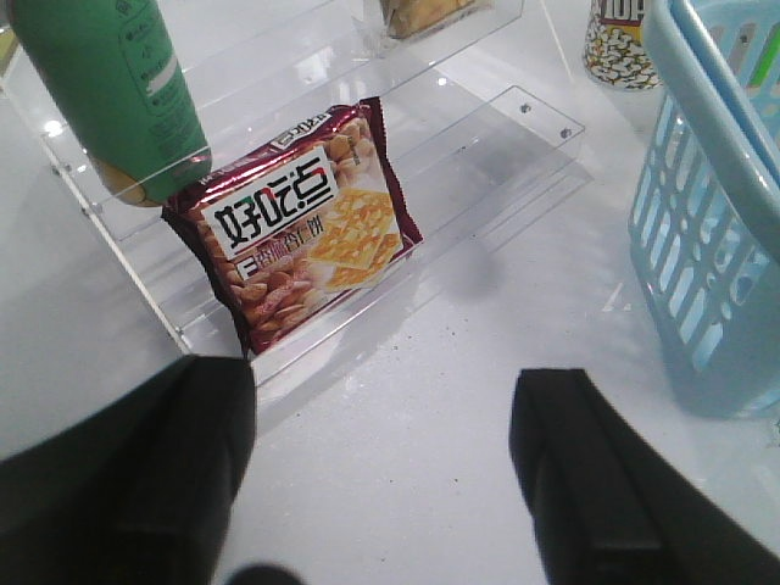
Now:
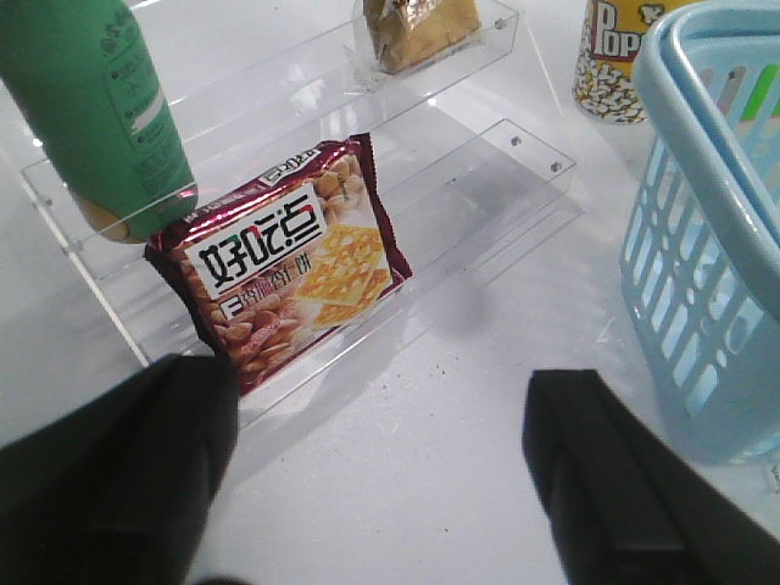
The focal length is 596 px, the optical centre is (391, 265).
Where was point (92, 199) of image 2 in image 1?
[109, 161]
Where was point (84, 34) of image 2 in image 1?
out of view
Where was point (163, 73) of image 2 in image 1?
[173, 45]
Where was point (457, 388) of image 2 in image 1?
[467, 348]
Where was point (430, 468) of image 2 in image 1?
[441, 424]
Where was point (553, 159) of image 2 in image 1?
[563, 125]
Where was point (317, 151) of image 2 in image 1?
[328, 115]
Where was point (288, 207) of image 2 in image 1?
[300, 170]
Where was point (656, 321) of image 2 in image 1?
[663, 280]
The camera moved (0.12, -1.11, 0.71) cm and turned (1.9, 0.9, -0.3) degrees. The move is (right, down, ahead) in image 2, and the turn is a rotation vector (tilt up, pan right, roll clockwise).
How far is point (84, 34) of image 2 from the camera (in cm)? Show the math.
In image 1: out of view, so can't triangulate
Estimated depth ≈ 25.7 cm
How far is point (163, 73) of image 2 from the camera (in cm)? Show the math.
In image 1: (173, 45)
Lens distortion: small
Corrected for the turn = (173, 45) rotated by (-1.9, -0.9, 0.3) degrees = (166, 65)
Disparity in y = 65 − 73 = -8 px, too small to triangulate
Estimated depth ≈ 62.2 cm
